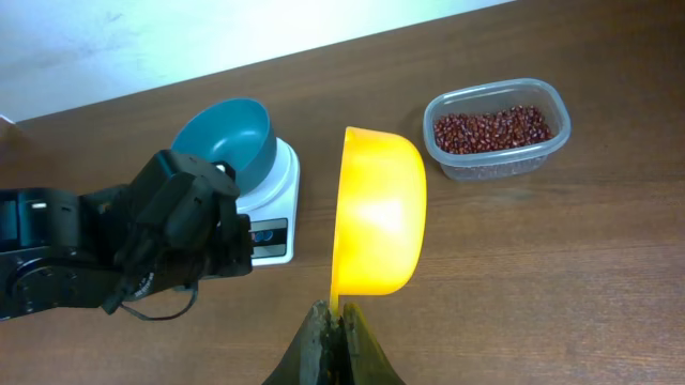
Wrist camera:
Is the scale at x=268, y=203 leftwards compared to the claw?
yes

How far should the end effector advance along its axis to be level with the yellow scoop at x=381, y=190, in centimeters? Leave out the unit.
2.3

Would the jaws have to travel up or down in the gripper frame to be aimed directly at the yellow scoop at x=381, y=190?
up

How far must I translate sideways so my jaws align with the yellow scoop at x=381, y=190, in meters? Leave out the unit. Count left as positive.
-0.013

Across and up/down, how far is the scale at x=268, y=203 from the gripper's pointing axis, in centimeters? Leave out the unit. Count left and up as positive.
(10.8, -15.9)

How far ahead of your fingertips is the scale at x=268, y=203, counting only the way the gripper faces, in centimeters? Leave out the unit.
38.8

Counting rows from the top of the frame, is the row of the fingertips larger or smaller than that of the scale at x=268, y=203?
larger

